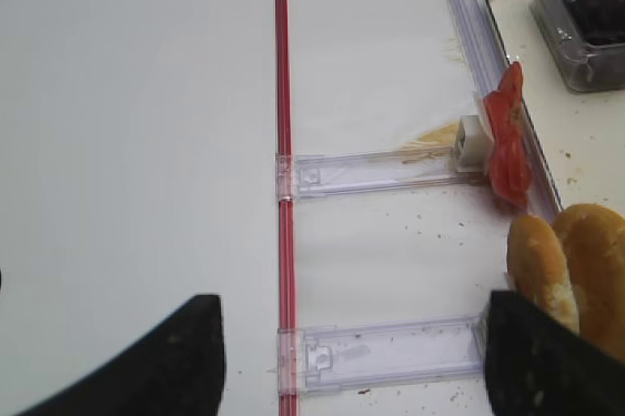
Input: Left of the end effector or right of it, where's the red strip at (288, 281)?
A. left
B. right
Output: A
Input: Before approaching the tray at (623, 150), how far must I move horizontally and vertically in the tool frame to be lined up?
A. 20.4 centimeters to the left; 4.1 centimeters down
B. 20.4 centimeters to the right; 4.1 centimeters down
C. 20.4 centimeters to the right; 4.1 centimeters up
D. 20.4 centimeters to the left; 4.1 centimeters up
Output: B
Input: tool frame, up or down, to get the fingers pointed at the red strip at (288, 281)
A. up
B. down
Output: B
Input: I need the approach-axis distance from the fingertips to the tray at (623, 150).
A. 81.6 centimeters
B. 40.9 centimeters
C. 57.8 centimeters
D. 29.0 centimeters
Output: D
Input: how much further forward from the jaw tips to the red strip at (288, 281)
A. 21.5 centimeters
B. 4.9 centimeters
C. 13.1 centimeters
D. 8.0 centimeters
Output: A
